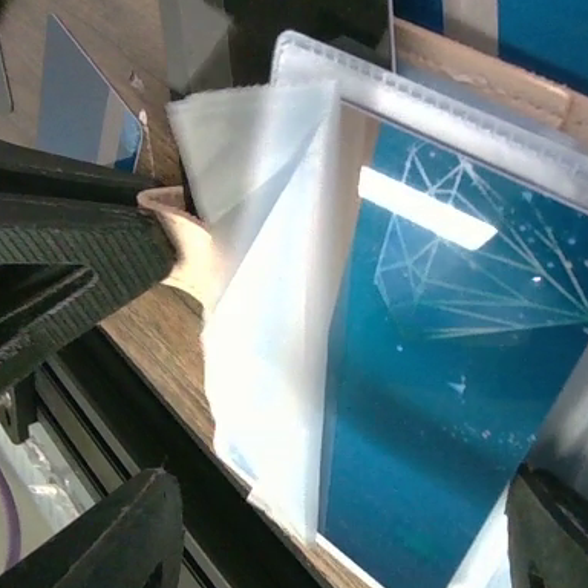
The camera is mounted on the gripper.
Left of the end effector or right of it, where's the blue credit card @ <483, 282>?

right

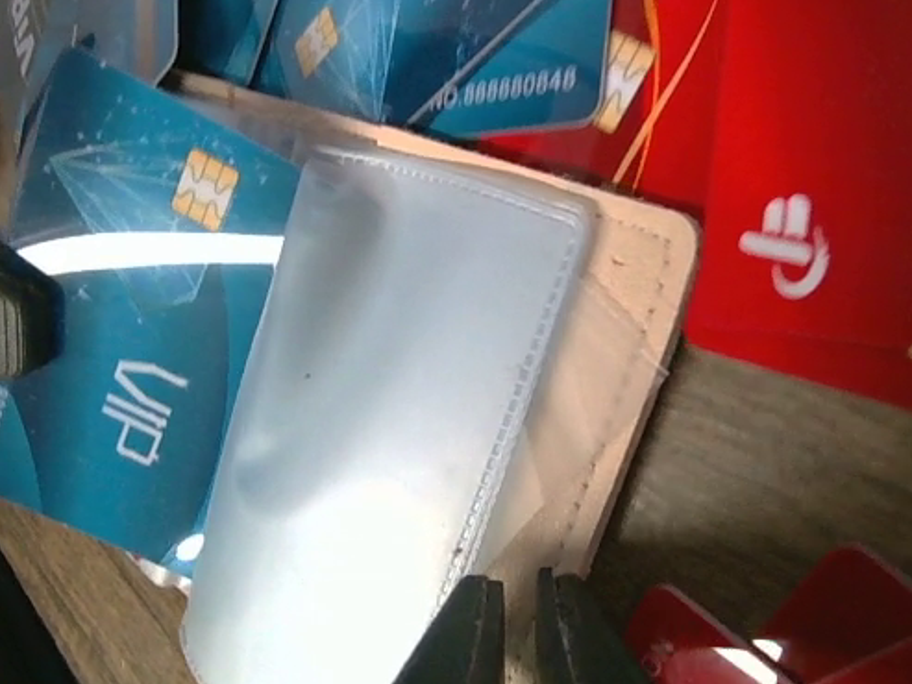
Left of the end effector or right of it, where's the card holder @ <426, 276>?

left

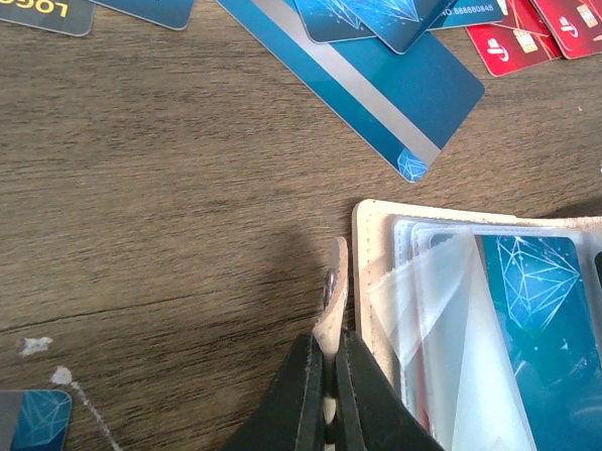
Left of the end effector or right of it, where's the red card @ <507, 51>?

right

